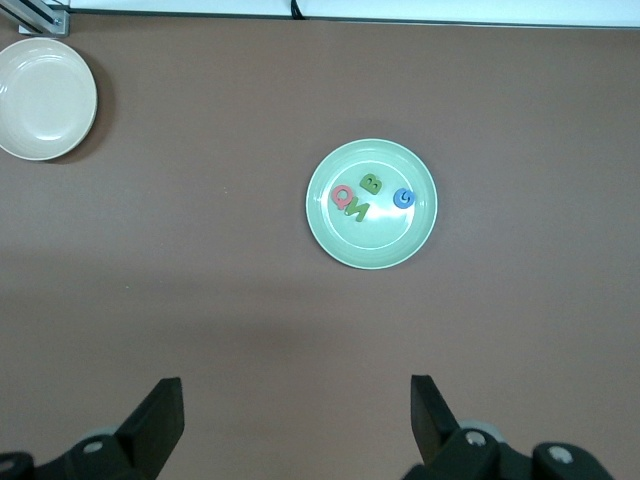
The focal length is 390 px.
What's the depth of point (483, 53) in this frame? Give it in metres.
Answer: About 0.597 meters.
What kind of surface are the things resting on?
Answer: They are resting on a plain, flat, brownish-grey surface.
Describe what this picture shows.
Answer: A pale green plate holding a few colourful letter-shaped pieces sits on a brownish-grey surface, with a white plate at the upper left and black gripper parts along the bottom edge.
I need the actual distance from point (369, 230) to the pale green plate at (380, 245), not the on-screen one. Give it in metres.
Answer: About 0.029 meters.
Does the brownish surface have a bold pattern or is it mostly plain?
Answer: Mostly plain
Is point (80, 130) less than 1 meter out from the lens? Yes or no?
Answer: Yes.
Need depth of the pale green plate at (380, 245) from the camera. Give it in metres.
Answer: About 0.600 meters.
